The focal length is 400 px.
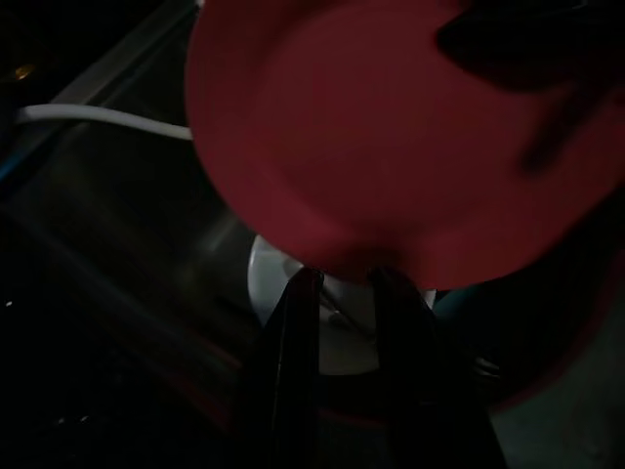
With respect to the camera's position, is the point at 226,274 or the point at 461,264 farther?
the point at 226,274

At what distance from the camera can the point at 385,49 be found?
0.164 metres

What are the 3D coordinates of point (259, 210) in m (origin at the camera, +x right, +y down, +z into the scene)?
(-0.032, -0.013, 0.225)

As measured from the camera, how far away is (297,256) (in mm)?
230

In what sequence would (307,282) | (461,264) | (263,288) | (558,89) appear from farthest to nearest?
(263,288), (461,264), (558,89), (307,282)

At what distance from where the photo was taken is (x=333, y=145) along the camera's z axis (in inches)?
8.13

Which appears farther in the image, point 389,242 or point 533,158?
point 389,242

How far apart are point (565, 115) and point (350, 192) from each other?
10.7 centimetres

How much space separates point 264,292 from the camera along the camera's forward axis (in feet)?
1.264

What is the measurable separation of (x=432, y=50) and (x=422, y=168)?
0.176ft

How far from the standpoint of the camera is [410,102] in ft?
0.575

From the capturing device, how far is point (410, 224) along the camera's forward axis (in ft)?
0.687

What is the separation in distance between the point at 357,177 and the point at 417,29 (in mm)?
79

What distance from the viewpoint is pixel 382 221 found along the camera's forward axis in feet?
0.727

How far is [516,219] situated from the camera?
190 mm

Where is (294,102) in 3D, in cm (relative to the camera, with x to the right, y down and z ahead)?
(-1.1, -6.4, 19.6)

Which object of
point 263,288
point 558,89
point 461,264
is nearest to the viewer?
point 558,89

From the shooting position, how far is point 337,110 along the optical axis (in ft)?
0.631

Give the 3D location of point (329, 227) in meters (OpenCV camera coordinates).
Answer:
(0.008, -0.003, 0.229)

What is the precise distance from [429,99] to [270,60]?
7.3 cm

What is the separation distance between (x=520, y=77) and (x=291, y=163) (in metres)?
0.117

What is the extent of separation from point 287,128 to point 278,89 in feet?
0.071

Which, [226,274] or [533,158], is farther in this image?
[226,274]
